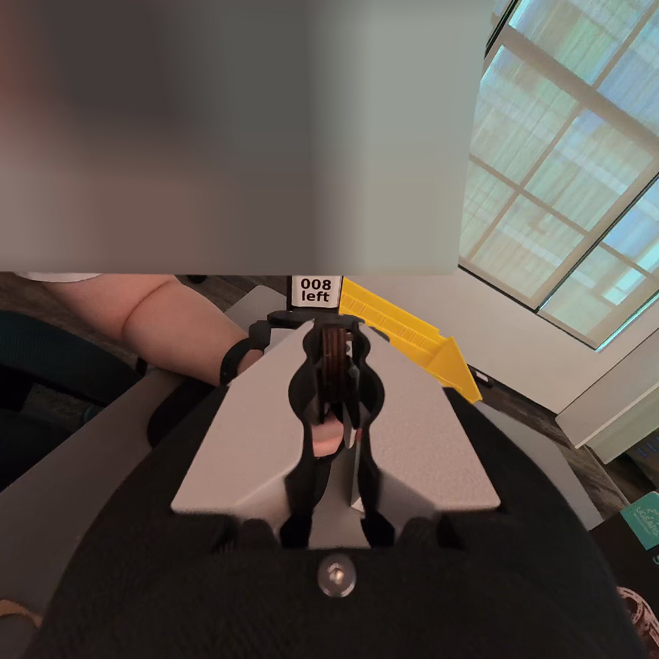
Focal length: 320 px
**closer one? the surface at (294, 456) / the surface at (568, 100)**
That's the surface at (294, 456).

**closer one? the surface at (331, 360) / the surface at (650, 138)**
That's the surface at (331, 360).

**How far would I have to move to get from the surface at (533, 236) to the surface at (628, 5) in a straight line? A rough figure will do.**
About 1.4 meters.

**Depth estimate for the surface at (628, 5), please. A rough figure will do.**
Roughly 2.1 meters.

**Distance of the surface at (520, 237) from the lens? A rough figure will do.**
Approximately 2.7 meters.

